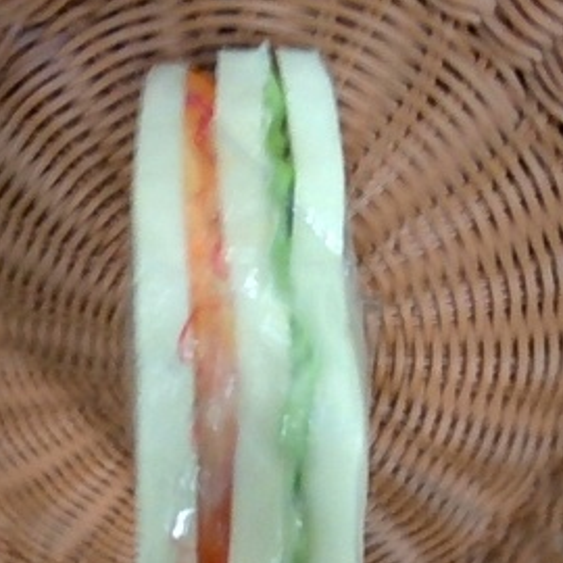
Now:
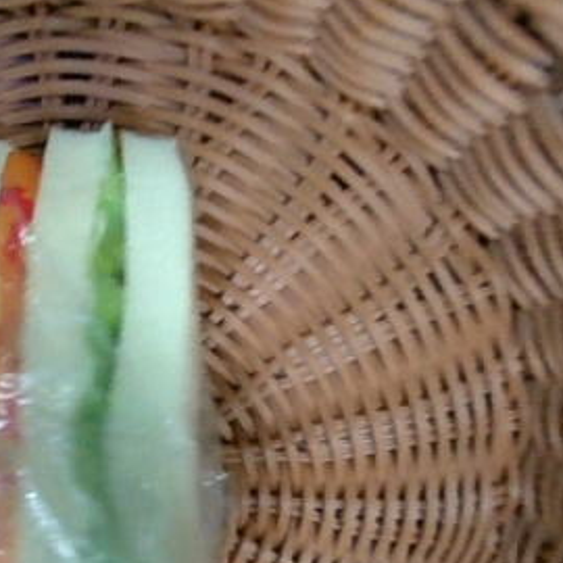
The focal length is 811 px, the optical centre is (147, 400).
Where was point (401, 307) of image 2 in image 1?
[495, 190]
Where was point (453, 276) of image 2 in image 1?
[538, 161]
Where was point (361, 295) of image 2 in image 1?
[462, 180]
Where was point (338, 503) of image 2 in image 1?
[444, 360]
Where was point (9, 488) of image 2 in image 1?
[213, 307]
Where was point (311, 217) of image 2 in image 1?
[420, 118]
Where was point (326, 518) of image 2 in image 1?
[433, 373]
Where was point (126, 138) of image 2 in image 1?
[280, 53]
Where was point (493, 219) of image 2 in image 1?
out of view
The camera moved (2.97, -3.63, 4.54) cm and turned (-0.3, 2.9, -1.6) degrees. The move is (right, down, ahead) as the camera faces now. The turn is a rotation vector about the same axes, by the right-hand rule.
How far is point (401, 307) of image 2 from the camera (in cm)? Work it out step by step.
Match in image 1: (495, 190)
Lens distortion: small
Corrected for the turn = (495, 190) rotated by (0.3, -2.9, 1.6) degrees = (453, 199)
Disparity in y = 199 - 307 = -108 px
Pixels from centre = 199 - 400 = -201 px
Depth = (focal length * move down - pixels from centre * move ahead) / disparity = (811 * (-3.63) - (-201) * 4.54) / (-108) = (-2943.93 - (-912.54)) / (-108) = -2031.39 / (-108) = 18.8 cm
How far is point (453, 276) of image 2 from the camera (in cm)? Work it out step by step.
Match in image 1: (538, 161)
Lens distortion: small
Corrected for the turn = (538, 161) rotated by (0.3, -2.9, 1.6) degrees = (495, 172)
Disparity in y = 172 - 276 = -104 px
Pixels from centre = 172 - 400 = -228 px
Depth = (focal length * move down - pixels from centre * move ahead) / disparity = (811 * (-3.63) - (-228) * 4.54) / (-104) = (-2943.93 - (-1035.12)) / (-104) = -1908.81 / (-104) = 18.4 cm
